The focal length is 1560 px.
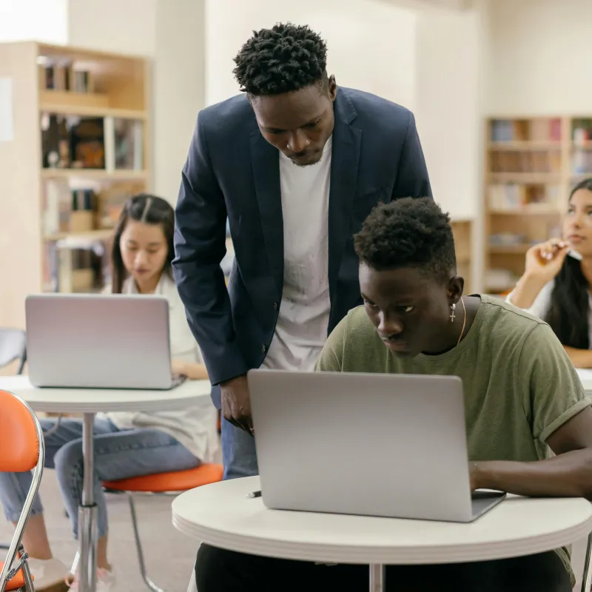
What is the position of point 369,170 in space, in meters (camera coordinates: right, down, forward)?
(0.16, -0.27, 3.32)

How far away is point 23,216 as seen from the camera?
25.1 feet

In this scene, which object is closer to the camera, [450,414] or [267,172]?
[450,414]

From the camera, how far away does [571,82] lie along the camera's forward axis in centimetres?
1483

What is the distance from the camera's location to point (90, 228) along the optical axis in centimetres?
826

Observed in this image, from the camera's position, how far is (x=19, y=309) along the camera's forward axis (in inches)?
302

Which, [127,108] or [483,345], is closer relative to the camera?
[483,345]

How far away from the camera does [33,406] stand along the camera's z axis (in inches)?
154

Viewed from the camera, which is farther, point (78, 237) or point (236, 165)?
point (78, 237)

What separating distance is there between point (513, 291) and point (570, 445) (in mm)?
3122

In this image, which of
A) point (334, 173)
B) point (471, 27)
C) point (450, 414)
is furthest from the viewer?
point (471, 27)

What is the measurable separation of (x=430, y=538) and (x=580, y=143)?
12.9m

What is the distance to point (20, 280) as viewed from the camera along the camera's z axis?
7726 mm

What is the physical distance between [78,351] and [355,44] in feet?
35.4

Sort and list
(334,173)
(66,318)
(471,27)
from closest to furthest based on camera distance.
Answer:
(334,173) → (66,318) → (471,27)

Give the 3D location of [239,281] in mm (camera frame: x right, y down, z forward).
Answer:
(-129, -33, 3547)

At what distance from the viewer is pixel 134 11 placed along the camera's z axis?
8415 millimetres

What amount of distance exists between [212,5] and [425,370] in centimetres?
1184

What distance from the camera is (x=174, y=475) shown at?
4.48 meters

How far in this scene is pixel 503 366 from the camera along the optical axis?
2569 mm

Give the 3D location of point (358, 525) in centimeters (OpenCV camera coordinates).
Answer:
(9, 32, 215)

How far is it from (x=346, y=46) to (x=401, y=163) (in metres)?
11.3

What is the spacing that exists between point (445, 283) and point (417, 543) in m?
0.61
